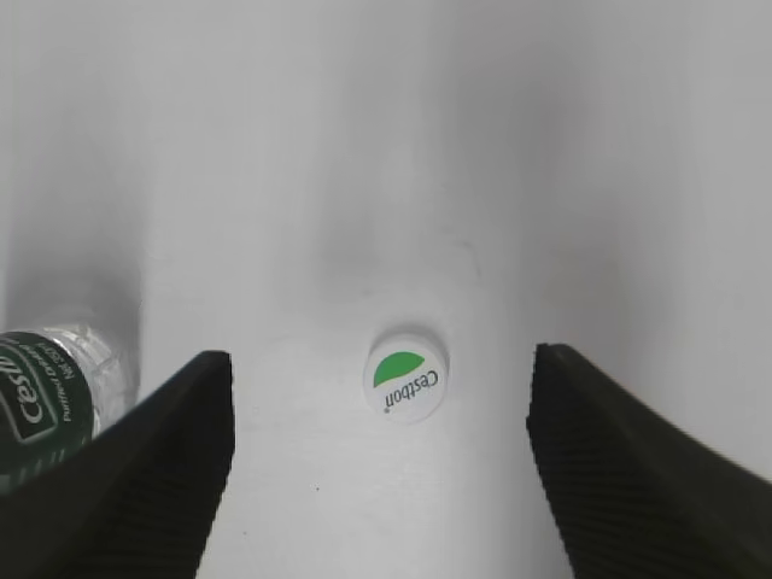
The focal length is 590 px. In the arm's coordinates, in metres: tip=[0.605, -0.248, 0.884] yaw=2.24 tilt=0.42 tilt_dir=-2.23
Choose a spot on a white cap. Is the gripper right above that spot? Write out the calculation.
White cap: pixel (405, 373)
Spot straight below the gripper: (403, 337)
Error right in the picture ≈ 0.001 m
Error up in the picture ≈ -0.012 m
Picture right, in the arm's axes = (cos(yaw), sin(yaw)) = (cos(2.24), sin(2.24)) = (-0.620, 0.784)
Picture up, in the arm's axes = (-sin(yaw), cos(yaw)) = (-0.784, -0.620)
Move = error right * picture right + error up * picture up = 0.001 * (-0.620, 0.784) + (-0.012) * (-0.784, -0.620) = (0.009, 0.008) m
Goal = tip + move = (0.605, -0.248) + (0.009, 0.008) = (0.614, -0.240) m
Length of the move = sqrt(0.009^2 + 0.008^2) = 0.012 m
Lined up (within 0.02 m)? 0.012 < 0.02, so yes
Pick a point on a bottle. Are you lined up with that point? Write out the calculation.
Bottle: pixel (68, 385)
Spot straight below the gripper: (403, 337)
Error right in the picture ≈ -0.107 m
Error up in the picture ≈ -0.014 m
Picture right, in the arm's axes = (cos(yaw), sin(yaw)) = (cos(2.24), sin(2.24)) = (-0.620, 0.784)
Picture up, in the arm's axes = (-sin(yaw), cos(yaw)) = (-0.784, -0.620)
Move = error right * picture right + error up * picture up = -0.107 * (-0.620, 0.784) + (-0.014) * (-0.784, -0.620) = (0.077, -0.075) m
Goal = tip + move = (0.605, -0.248) + (0.077, -0.075) = (0.682, -0.323) m
Length of the move = sqrt(0.077^2 + (-0.075)^2) = 0.107 m
Lined up (within 0.02 m)? 0.107 >= 0.02, so no
